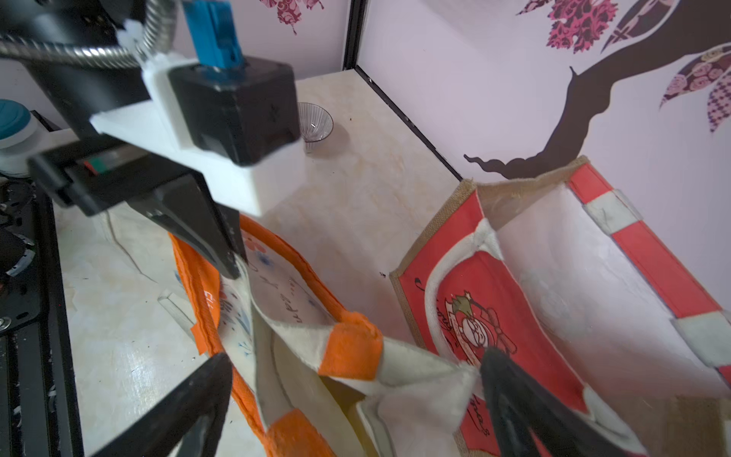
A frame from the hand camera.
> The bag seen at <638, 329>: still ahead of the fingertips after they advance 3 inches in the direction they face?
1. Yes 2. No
1. Yes
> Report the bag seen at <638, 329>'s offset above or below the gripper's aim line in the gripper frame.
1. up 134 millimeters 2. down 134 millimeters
2. down 134 millimeters
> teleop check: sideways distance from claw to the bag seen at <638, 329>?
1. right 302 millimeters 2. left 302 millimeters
1. right 302 millimeters
